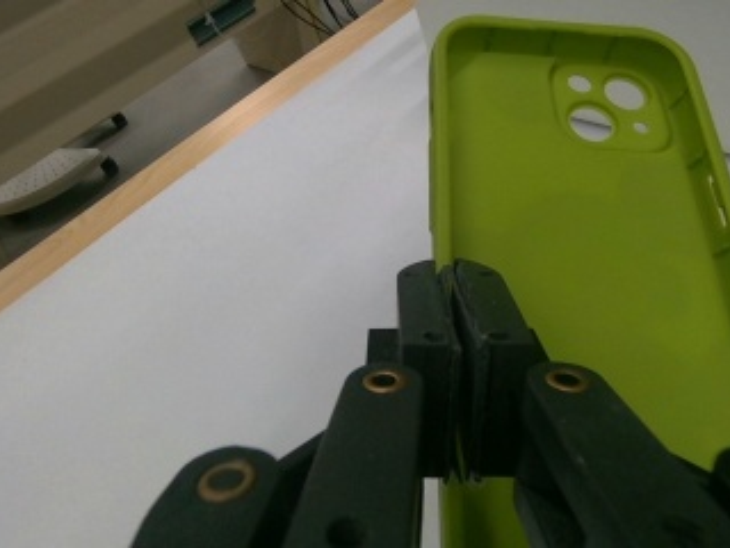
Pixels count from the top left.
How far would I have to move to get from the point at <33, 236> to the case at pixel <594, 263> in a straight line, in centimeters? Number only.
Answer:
192.0
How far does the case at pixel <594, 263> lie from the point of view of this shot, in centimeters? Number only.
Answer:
10.4
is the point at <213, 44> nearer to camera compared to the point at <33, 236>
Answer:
Yes
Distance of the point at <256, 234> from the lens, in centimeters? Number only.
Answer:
34.2
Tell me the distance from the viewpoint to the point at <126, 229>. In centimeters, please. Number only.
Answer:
39.3
